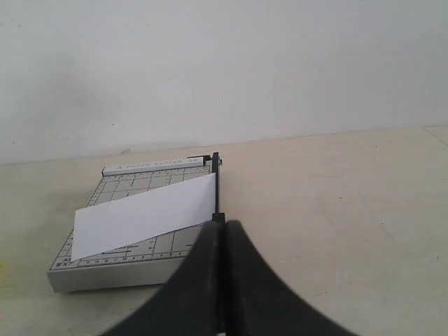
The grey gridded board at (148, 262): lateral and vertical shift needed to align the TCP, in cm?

7.5 cm to the left, 16.2 cm down.

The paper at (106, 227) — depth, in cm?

~42.5 cm.

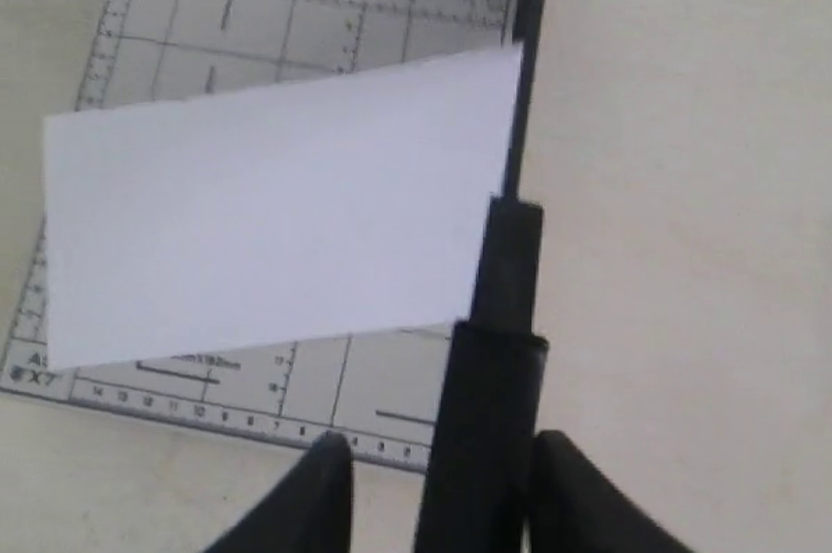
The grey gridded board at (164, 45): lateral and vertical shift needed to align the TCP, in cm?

11.3 cm to the left, 7.0 cm up.

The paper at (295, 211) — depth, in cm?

~27.1 cm.

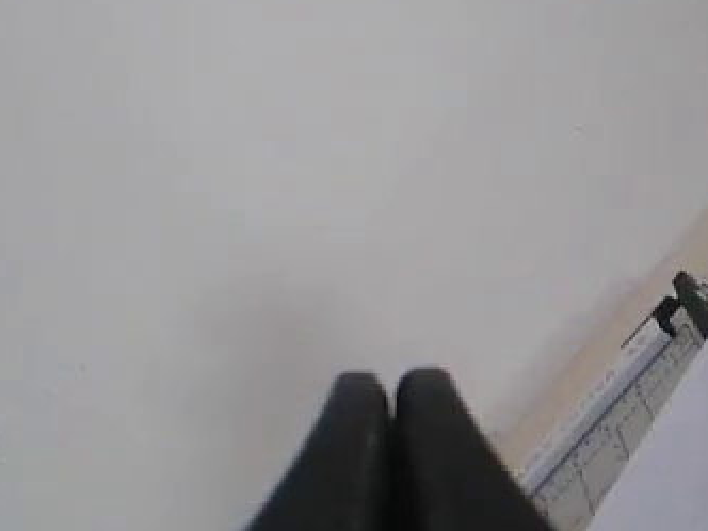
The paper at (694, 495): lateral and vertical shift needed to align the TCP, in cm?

12.7 cm to the right, 20.9 cm down.

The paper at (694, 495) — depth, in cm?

~43.7 cm.

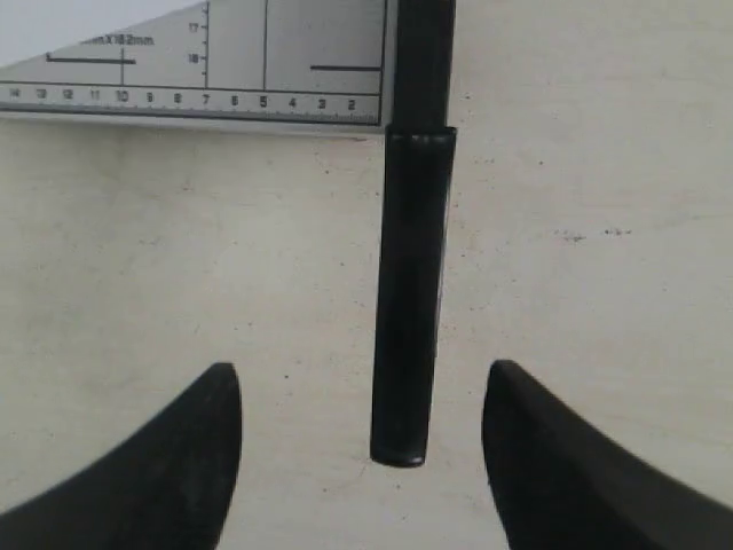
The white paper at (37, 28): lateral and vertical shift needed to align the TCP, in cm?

11.1 cm to the left, 7.5 cm up.

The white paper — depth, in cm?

~19.6 cm.

